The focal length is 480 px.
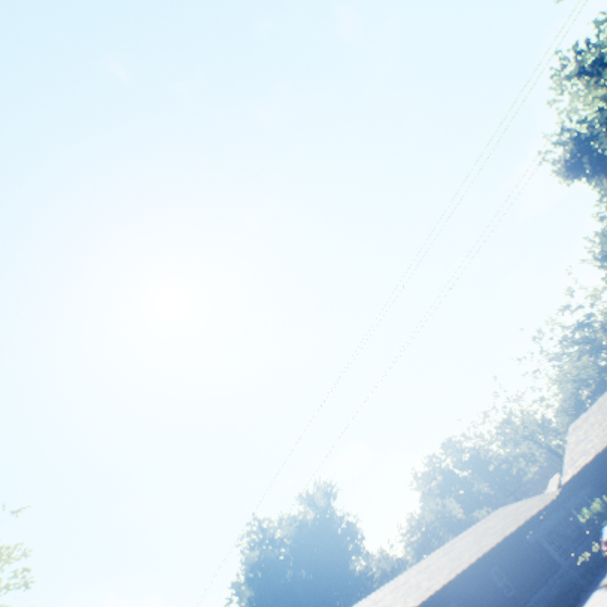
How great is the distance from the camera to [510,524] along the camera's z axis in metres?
30.3

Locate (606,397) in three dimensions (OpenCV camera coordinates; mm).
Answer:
(17478, 5495, 26023)

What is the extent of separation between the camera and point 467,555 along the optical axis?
26.7 meters

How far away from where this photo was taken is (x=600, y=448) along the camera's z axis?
21487 millimetres

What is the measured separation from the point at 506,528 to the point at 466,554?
4.15 m

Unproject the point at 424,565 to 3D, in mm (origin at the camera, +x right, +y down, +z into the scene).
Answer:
(7936, 17158, 29074)

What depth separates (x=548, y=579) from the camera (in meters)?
27.8

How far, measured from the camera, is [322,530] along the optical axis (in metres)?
75.6

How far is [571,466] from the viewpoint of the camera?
23.0m

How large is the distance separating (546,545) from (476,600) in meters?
4.92

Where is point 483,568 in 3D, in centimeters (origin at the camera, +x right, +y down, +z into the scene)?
(1081, 1587, 2639)

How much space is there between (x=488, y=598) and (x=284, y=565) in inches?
2331

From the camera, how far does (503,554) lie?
28.0 meters

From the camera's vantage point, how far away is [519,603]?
2533 cm

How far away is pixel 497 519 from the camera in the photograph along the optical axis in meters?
34.2

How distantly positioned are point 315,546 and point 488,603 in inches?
2273
